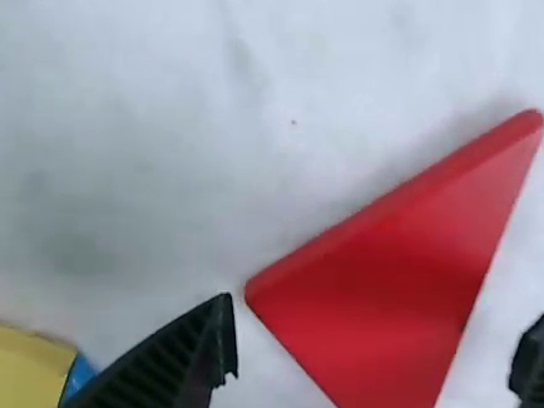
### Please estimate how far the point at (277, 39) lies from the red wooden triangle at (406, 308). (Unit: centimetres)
6.1 centimeters

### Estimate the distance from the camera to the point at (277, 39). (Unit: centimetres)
10.7 centimeters

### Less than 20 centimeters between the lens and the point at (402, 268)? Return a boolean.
true

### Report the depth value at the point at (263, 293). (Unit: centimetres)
11.7 centimeters

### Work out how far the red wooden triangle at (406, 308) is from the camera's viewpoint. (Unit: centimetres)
11.9 centimeters

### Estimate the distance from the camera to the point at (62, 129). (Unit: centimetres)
11.6 centimeters

